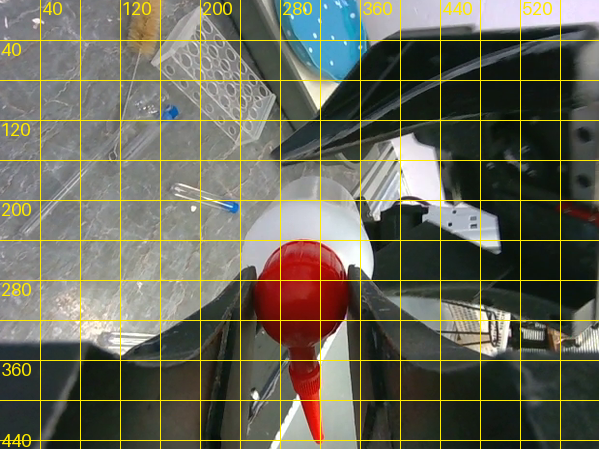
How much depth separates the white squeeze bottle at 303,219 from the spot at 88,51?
18.0 cm
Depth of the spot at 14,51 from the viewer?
29.3 cm
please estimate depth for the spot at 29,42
30.2 cm
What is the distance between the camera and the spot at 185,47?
38.2 cm
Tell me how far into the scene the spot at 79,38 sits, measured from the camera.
33.2 cm
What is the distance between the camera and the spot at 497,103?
12.8 cm
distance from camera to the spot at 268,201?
50.0 cm
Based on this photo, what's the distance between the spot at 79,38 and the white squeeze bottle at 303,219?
30.8 cm
